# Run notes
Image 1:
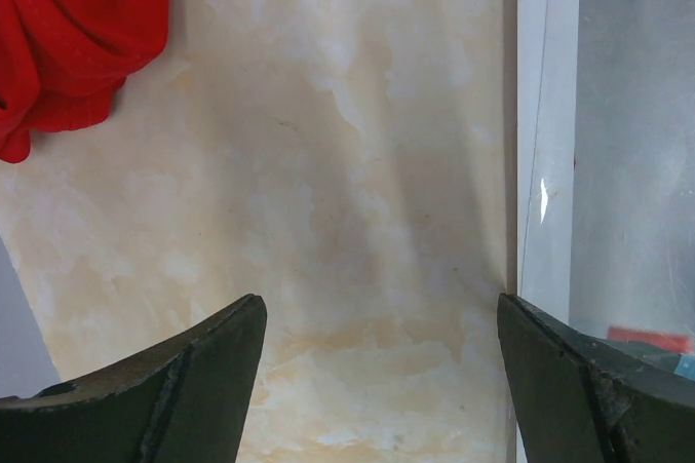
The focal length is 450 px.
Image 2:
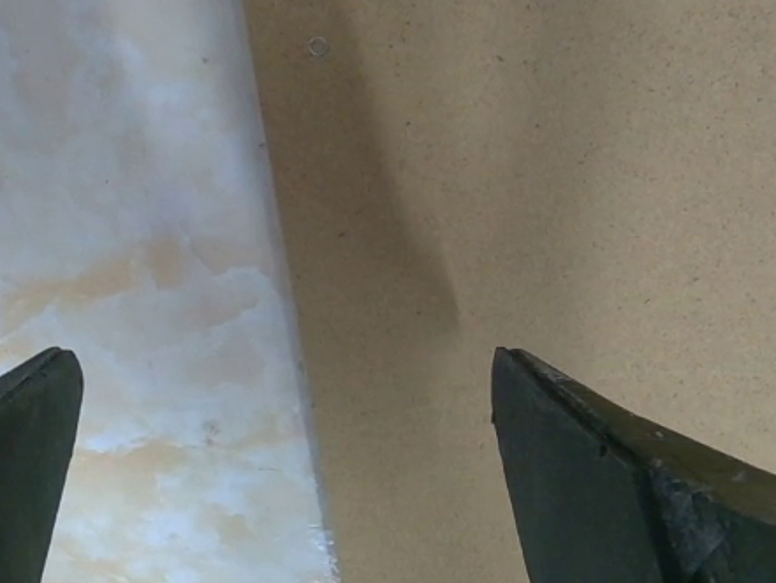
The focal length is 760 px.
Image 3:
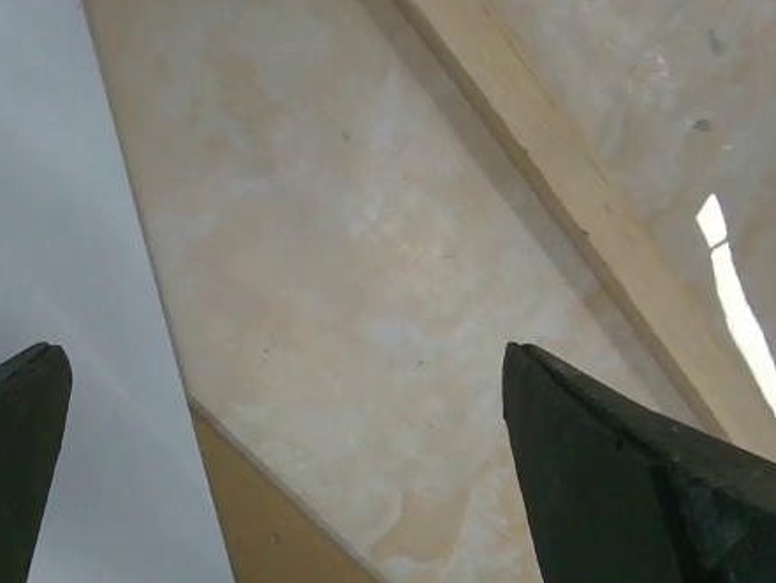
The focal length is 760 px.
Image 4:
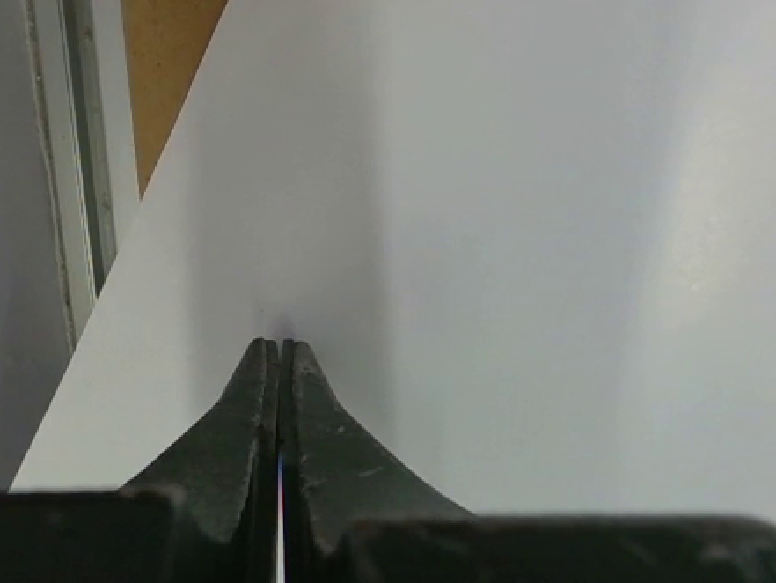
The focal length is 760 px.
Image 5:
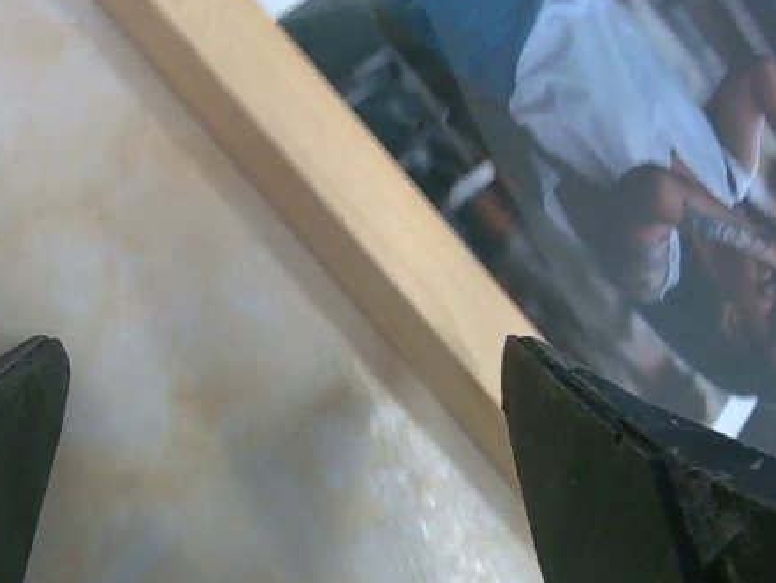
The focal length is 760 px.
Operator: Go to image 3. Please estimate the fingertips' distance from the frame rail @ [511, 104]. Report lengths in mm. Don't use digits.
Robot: one hundred thirteen millimetres
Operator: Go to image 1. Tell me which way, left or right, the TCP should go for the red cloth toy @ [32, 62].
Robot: left
